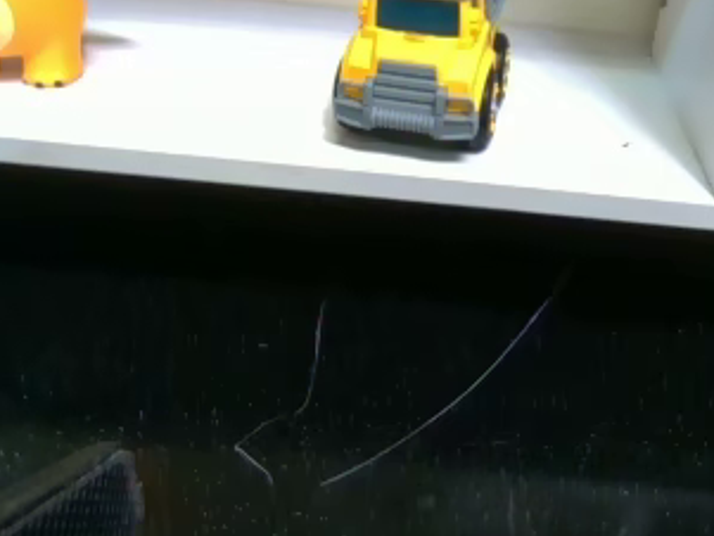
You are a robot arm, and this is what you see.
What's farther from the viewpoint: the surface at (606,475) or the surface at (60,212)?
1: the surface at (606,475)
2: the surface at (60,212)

2

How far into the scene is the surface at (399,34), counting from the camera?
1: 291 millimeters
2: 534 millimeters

1

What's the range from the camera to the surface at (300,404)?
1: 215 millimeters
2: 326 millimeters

2

